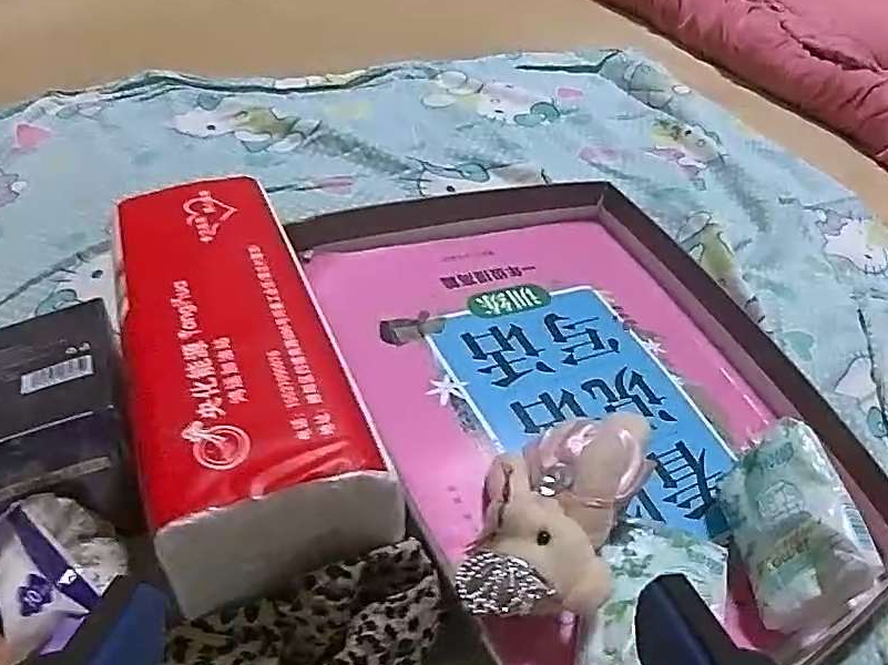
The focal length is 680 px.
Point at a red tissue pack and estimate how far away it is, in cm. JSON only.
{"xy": [266, 476], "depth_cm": 18.6}
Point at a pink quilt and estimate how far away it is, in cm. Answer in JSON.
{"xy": [802, 20], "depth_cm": 69.2}
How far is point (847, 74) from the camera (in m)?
0.607
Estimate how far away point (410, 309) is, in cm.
35.4
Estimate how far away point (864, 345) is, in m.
0.383
